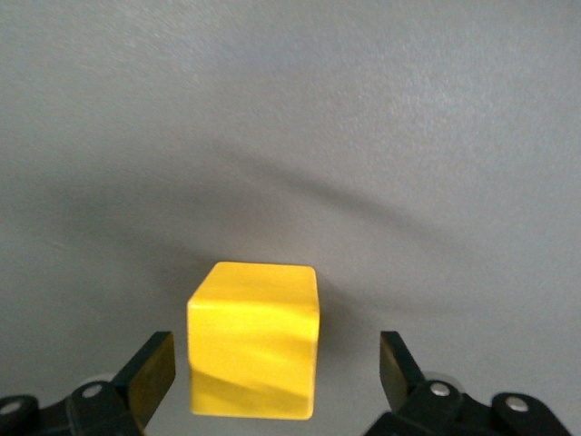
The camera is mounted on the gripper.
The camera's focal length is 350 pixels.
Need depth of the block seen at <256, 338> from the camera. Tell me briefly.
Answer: It's about 12.4 cm away.
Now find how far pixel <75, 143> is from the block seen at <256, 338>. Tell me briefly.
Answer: About 12.5 cm.
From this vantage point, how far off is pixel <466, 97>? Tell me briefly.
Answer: Close to 16.2 cm.
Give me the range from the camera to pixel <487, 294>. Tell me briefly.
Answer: It's roughly 17.9 cm from the lens.
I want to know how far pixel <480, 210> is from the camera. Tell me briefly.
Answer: 17.2 cm.
